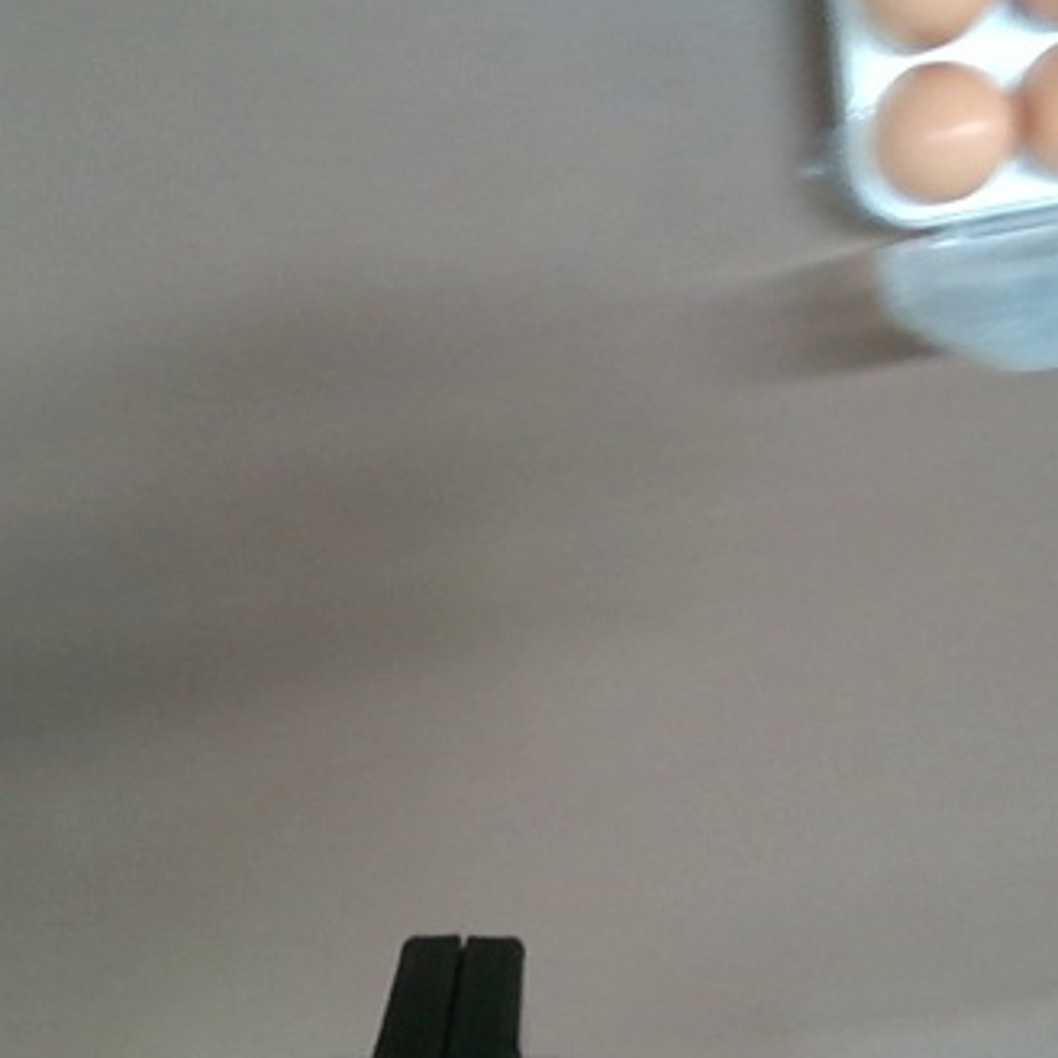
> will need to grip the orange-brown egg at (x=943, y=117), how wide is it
0.040 meters
